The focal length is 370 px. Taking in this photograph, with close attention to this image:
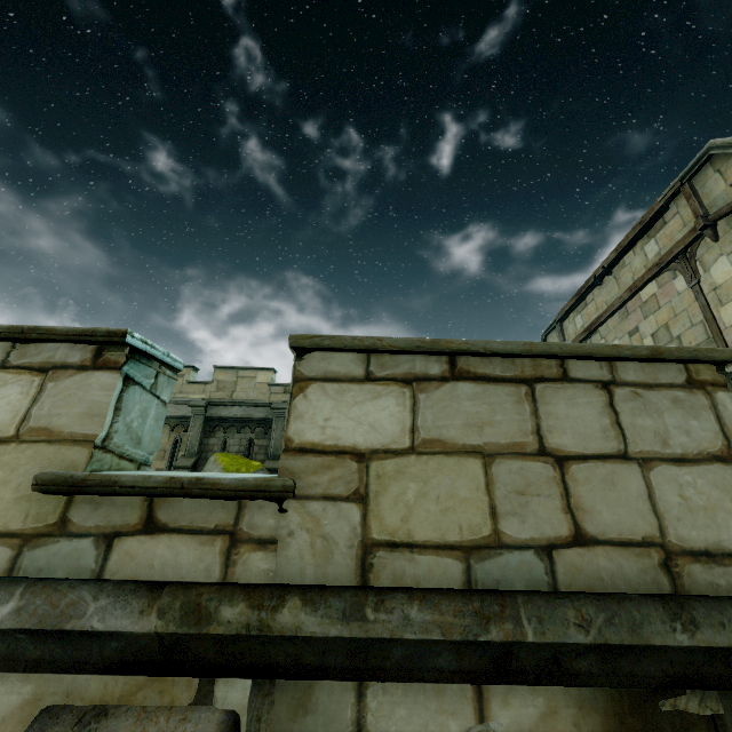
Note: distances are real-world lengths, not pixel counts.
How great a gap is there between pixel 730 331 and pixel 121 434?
1328 centimetres

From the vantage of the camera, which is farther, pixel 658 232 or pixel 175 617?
pixel 658 232

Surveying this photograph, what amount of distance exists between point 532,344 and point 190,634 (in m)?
2.08

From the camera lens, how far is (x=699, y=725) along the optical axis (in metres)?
1.41

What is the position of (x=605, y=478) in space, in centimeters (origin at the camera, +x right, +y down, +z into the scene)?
(118, 56, 181)

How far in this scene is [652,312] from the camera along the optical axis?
39.9ft

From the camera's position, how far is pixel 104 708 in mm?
1393

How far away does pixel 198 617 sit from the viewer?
55.4 inches

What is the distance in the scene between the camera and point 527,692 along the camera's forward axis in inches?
56.9

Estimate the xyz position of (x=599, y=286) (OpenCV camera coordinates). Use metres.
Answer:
(9.54, -3.24, 14.92)

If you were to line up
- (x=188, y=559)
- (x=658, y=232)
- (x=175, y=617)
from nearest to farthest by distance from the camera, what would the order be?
(x=175, y=617) < (x=188, y=559) < (x=658, y=232)

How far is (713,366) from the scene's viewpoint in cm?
210

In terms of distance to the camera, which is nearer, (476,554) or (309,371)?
(476,554)

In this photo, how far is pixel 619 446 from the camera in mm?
1873

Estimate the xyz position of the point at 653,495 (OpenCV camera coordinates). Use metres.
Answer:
(1.40, 0.63, 1.78)

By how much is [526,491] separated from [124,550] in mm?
1879

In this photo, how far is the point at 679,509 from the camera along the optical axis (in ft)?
5.76

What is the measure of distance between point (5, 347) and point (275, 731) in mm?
2349

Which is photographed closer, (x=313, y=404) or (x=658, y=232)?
(x=313, y=404)

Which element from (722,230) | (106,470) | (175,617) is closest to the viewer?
(175,617)

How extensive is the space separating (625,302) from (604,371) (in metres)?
14.0

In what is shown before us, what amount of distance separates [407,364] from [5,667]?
6.79 ft

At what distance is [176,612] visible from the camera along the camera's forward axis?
1.41 m
